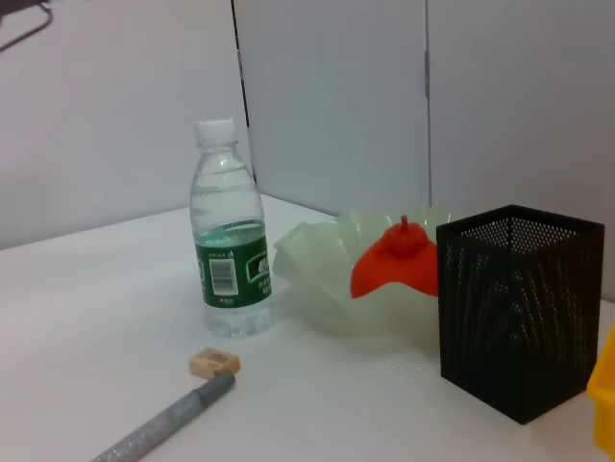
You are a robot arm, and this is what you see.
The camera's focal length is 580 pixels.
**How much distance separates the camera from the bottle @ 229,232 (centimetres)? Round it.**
~46 centimetres.

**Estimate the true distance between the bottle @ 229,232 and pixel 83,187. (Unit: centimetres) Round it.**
~47 centimetres.

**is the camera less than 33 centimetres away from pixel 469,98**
Nope.

